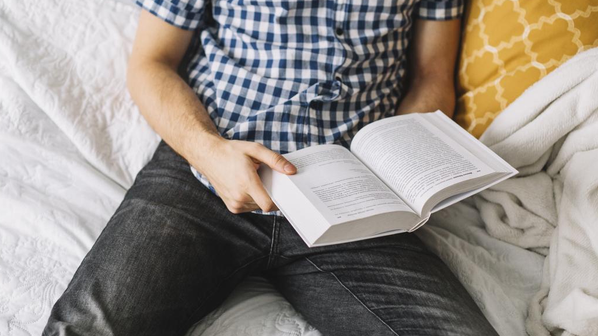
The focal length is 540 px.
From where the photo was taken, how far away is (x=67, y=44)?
116 cm

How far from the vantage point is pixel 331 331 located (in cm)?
88

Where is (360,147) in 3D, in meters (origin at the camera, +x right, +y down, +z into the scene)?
(0.10, -0.03, 0.90)

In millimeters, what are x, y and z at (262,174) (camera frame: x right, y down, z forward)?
(-58, 11, 847)

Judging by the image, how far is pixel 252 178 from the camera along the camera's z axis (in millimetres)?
815

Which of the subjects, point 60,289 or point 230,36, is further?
point 230,36

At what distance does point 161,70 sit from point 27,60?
0.99 ft

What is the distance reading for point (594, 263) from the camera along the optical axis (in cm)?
90

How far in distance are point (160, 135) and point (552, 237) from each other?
0.76 meters

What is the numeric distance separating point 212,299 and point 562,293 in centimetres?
58

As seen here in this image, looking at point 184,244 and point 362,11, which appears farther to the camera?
point 362,11

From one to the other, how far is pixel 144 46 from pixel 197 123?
0.83 feet

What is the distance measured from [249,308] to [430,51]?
66 cm

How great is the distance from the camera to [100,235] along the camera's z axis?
0.91 m

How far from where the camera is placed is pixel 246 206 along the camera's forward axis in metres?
0.89

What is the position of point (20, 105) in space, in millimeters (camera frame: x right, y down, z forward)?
(-571, -127, 1093)

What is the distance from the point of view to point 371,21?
1065mm

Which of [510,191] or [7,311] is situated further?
[510,191]

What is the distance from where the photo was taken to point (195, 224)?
92cm

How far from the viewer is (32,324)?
33.1 inches

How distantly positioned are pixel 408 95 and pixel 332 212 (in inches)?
20.7
